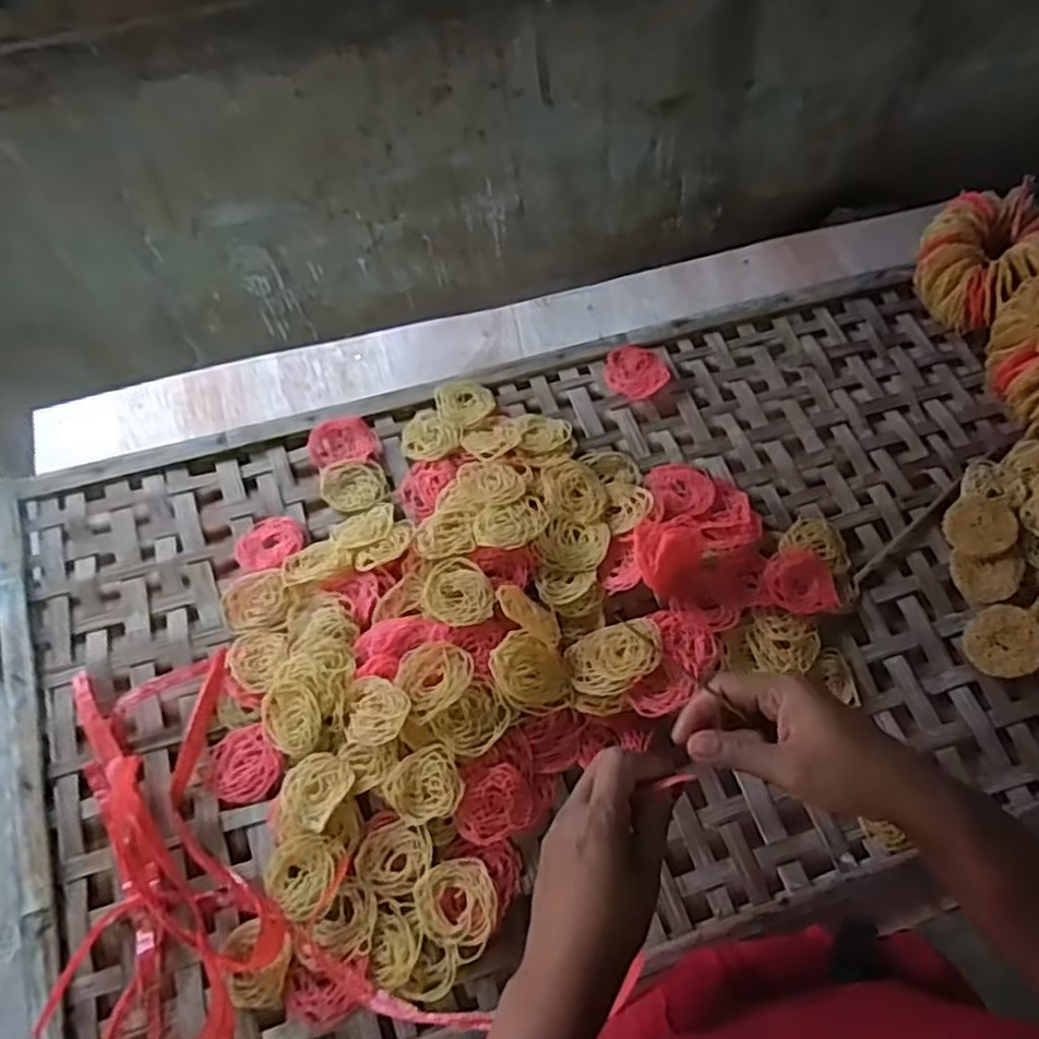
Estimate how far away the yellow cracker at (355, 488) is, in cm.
77.5
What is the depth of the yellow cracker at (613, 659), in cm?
69.1
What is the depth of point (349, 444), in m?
0.782
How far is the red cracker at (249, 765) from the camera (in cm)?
66.0
